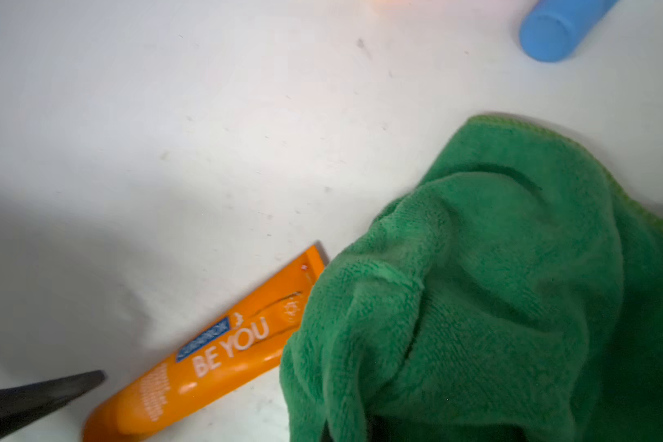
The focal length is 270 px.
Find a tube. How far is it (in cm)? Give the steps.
Position in the image: (237, 347)
Edge pixels: (193, 337), (233, 389)
Size in pixels = sqrt((233 - 193)^2 + (389 - 337)^2) = 66 px
Actual size ≈ 3.3 cm
Distance = focal length * actual size / size in pixels = 270 * 3.3 / 66 = 13.5 cm
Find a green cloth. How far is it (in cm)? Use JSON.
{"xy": [520, 311], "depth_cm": 9.1}
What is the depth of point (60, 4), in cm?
28.0
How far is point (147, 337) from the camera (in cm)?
17.1
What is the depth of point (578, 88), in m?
0.138
